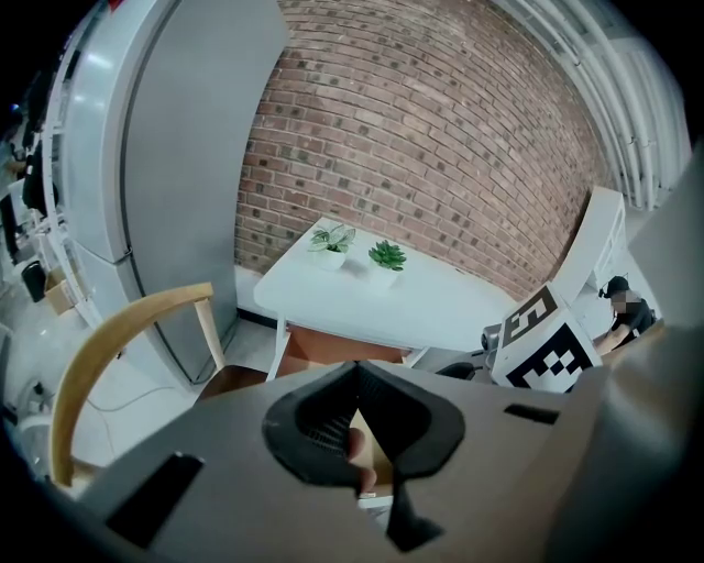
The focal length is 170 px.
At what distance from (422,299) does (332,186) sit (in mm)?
595

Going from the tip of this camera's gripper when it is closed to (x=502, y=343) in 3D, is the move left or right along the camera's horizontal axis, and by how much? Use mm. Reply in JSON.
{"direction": "right", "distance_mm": 112}

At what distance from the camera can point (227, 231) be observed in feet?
2.02

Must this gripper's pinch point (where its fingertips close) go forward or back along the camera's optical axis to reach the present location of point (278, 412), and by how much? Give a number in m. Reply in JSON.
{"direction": "back", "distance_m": 0.064}

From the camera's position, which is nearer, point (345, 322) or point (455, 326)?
point (345, 322)

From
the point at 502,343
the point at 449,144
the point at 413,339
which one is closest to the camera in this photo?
the point at 502,343

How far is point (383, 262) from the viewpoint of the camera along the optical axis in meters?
0.29

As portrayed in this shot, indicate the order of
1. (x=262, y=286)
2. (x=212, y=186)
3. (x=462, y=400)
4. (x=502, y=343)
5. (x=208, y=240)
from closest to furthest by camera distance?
(x=462, y=400), (x=502, y=343), (x=262, y=286), (x=212, y=186), (x=208, y=240)

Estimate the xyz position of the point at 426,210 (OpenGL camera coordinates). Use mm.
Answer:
(342, 326, -711)

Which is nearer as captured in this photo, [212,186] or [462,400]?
[462,400]

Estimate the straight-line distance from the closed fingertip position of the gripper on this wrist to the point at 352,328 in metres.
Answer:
0.11

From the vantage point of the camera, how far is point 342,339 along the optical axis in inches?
13.71

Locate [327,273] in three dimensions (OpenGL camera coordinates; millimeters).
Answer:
(-49, 12, -307)

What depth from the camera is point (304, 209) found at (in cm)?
70.6

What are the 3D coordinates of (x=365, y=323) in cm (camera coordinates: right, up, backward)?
(1.7, -6.2, -22.7)

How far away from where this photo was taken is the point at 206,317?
260 millimetres

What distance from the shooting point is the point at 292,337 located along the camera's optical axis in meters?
0.35

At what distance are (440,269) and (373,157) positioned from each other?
549 millimetres

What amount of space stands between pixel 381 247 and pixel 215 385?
20.07 inches

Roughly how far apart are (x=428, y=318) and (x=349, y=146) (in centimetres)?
70.2

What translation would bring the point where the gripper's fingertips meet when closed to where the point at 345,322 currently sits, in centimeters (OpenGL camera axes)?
(-1.8, -0.4, -10.6)

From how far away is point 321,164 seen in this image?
610mm

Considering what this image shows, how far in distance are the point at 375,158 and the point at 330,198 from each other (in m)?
0.26

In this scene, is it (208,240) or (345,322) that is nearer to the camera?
(345,322)

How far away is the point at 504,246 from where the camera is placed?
2.604 ft

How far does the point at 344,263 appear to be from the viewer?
1.207ft

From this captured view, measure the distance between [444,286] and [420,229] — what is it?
0.38 meters
